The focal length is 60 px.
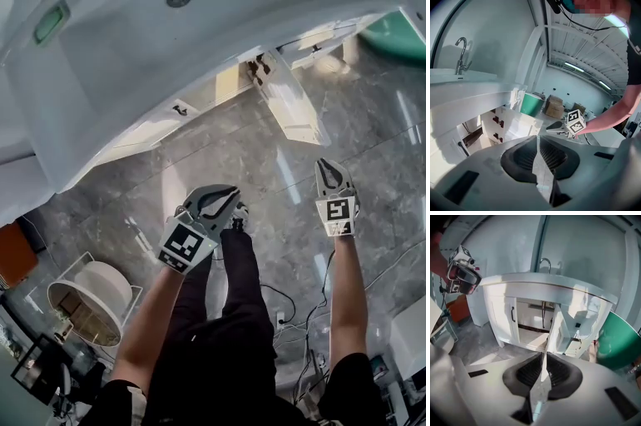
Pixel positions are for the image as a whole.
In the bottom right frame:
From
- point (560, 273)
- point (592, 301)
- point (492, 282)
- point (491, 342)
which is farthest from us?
point (491, 342)

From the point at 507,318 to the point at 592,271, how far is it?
118.6 centimetres

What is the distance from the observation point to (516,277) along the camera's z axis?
31.5 centimetres

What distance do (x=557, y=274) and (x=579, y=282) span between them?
63.3cm

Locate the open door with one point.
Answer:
(555,327)

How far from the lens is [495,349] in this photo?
0.76m

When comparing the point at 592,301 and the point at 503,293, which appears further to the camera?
the point at 503,293

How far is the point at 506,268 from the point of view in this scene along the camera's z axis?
2.346ft

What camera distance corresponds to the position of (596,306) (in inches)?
10.03

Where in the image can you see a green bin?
(617, 339)

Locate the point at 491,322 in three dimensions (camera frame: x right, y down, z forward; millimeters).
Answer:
(-460, 19, 608)

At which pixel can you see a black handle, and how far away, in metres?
(512, 314), 0.465 metres

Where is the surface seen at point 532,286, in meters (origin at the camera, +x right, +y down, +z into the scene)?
(-0.024, -0.195, 0.331)

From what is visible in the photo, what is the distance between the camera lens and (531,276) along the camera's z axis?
0.946 ft

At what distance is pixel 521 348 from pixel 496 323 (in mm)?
418

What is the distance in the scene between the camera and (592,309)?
0.27 meters

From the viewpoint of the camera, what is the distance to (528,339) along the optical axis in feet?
2.25

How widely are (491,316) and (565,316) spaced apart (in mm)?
644

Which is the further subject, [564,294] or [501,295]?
[501,295]

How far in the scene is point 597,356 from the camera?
53.7cm
